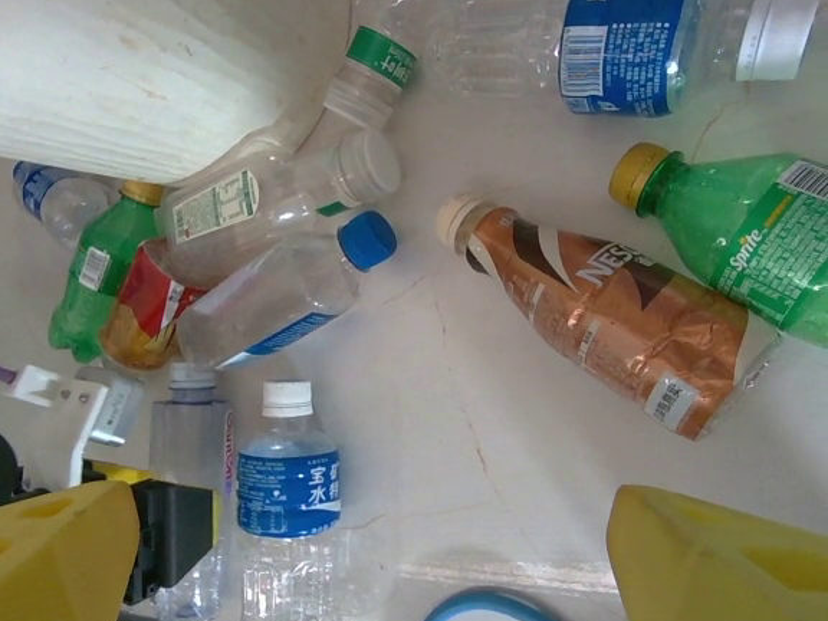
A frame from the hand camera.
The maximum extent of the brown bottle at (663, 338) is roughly 157 mm.
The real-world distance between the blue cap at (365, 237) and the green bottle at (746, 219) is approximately 179 mm.
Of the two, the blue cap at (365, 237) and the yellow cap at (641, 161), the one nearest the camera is the yellow cap.
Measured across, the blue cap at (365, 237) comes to 30 mm.
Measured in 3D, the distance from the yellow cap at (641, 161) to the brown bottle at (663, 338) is 84 mm.
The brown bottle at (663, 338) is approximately 53 mm in width.
